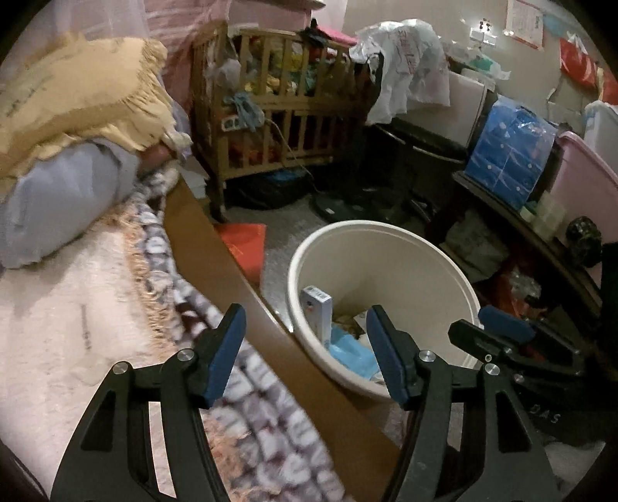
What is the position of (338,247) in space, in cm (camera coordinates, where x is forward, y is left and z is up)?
(35.3, -4.8, 0.7)

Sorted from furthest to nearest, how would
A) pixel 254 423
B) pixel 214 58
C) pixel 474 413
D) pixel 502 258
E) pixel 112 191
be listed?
pixel 502 258 → pixel 214 58 → pixel 112 191 → pixel 254 423 → pixel 474 413

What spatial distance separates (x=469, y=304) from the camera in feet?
0.907

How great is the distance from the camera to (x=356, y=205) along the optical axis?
121.6 centimetres

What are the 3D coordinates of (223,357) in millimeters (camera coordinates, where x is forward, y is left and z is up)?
(87, 34, -43)

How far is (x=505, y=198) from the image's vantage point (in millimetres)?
616

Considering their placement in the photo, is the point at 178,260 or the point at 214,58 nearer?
the point at 178,260

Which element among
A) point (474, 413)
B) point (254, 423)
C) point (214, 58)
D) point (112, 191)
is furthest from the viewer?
point (214, 58)

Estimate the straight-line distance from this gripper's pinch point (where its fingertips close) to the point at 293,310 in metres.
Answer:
0.097

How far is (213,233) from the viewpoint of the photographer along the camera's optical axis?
0.306m

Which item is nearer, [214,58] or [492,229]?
[214,58]

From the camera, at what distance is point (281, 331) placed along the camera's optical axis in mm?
218

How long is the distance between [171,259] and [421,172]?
1.290m

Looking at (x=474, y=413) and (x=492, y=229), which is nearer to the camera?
(x=474, y=413)

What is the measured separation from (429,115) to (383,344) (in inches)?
45.34

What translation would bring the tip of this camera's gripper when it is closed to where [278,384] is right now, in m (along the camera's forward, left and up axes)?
(0.038, 0.022, -0.070)

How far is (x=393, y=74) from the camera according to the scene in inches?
25.53

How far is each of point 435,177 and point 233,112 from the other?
41.27 inches

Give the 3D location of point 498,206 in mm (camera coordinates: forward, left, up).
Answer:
(625, -679, 163)

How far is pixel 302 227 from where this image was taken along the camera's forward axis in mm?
1085

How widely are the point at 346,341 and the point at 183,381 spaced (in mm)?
339

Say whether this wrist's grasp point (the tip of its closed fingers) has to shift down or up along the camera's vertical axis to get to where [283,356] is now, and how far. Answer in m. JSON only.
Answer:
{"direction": "down", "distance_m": 0.058}

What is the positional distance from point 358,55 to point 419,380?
1157 mm

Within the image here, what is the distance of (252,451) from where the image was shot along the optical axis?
4.83 inches

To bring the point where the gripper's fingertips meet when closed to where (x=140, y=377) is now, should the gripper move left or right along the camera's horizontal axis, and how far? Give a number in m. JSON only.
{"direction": "left", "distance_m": 0.062}

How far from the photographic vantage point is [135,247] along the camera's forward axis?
0.779ft

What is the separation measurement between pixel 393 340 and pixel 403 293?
13.77 inches
